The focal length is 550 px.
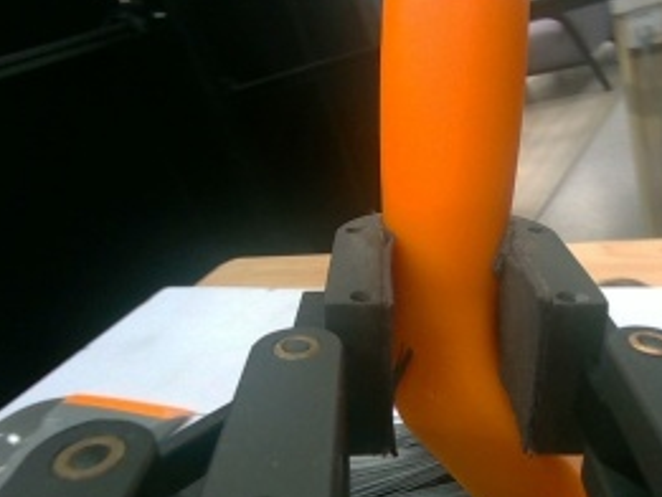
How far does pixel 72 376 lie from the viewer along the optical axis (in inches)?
23.61

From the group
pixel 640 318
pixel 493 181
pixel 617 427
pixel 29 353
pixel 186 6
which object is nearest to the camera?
pixel 617 427

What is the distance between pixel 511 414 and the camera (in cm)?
8.9

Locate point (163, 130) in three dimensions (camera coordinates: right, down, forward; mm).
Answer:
(-420, -300, 1484)

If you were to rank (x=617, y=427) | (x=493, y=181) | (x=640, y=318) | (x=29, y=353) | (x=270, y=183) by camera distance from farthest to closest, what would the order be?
1. (x=270, y=183)
2. (x=29, y=353)
3. (x=640, y=318)
4. (x=493, y=181)
5. (x=617, y=427)

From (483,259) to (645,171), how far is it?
1.535 m

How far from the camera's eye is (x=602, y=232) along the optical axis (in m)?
1.699

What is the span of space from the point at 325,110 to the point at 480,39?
1452 millimetres

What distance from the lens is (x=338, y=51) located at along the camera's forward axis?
144.5 centimetres

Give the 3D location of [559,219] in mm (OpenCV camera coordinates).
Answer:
(820, -105, 1897)

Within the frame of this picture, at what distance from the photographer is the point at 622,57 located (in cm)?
129.5

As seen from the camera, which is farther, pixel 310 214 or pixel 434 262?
pixel 310 214

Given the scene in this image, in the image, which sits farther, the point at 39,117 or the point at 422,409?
the point at 39,117

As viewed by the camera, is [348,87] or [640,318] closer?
[640,318]

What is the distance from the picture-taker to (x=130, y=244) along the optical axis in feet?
4.560

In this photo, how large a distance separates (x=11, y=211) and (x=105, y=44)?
445mm

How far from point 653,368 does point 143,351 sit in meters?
0.583

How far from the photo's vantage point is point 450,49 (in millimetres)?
81

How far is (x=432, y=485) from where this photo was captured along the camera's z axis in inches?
11.35

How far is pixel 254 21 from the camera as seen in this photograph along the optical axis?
1.411m

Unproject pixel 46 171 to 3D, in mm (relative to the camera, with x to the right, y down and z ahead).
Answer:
(-591, -161, 1247)

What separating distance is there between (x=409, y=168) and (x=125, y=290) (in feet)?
4.522

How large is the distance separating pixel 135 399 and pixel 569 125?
2801mm
